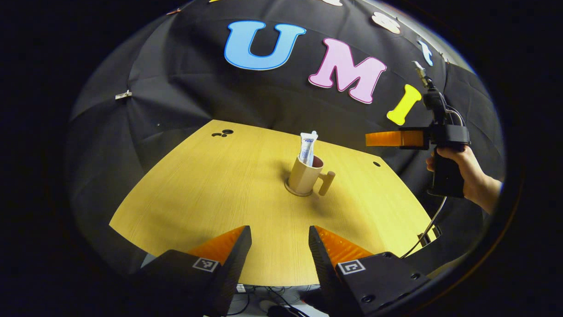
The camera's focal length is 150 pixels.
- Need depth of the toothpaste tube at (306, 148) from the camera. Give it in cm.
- 37.4 centimeters
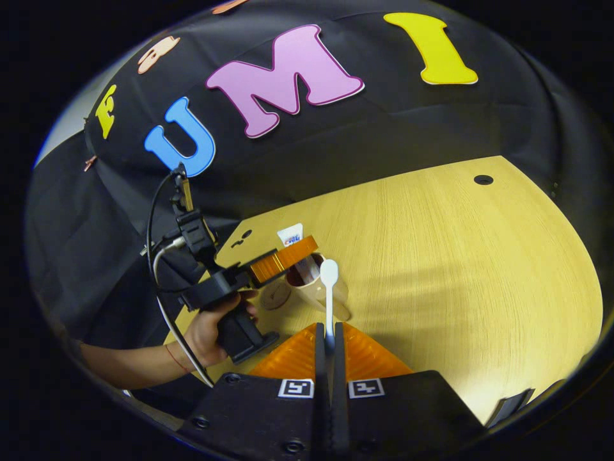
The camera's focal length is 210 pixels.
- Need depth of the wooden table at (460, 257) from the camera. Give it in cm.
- 27.9 centimeters
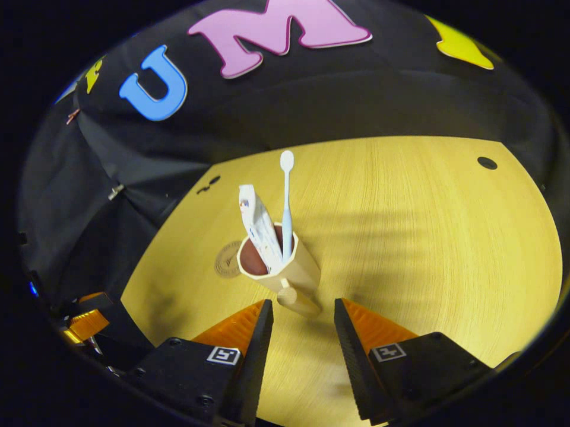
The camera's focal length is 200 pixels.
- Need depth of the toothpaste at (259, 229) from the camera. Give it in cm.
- 19.1 centimeters
